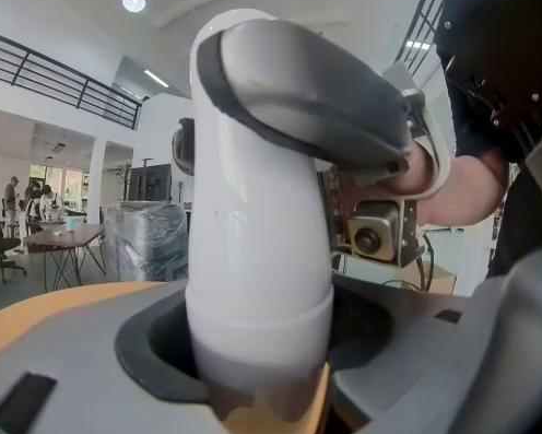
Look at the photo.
Q1. Quick one: pixel (113, 215) nearer the lens than pixel (167, 125)? Format: JSON
A1. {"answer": true}

Q2. Is the gap between the camera and pixel (152, 105) smaller than 8 m? Format: JSON
A2. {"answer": true}

Q3. Length of the straight line joining pixel (152, 105) and pixel (113, 215)? Give it in metres. Format: JSON
A3. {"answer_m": 4.5}

Q4. Does the camera see pixel (175, 89) from a shorter distance than pixel (146, 175)? Format: JSON
A4. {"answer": false}

Q5. Depth estimate for pixel (134, 151), please. Give it in metres. Format: JSON
A5. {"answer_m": 3.8}

Q6. distance from camera to pixel (157, 105)? Give it in metres. Format: JSON
A6. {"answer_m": 3.5}

